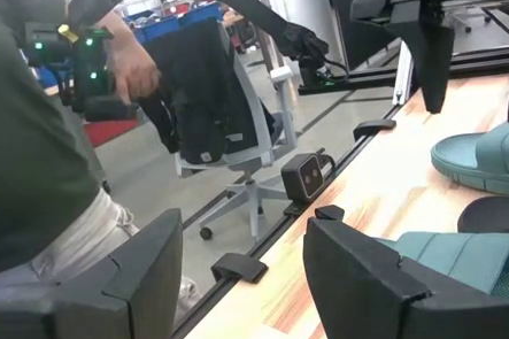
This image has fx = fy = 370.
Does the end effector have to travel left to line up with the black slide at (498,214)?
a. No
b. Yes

a. No

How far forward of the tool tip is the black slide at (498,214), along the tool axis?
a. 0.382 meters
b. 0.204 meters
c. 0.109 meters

b. 0.204 meters

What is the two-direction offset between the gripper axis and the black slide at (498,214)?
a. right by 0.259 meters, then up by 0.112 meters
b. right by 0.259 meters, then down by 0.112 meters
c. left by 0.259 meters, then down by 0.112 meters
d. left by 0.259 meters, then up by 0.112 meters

b. right by 0.259 meters, then down by 0.112 meters

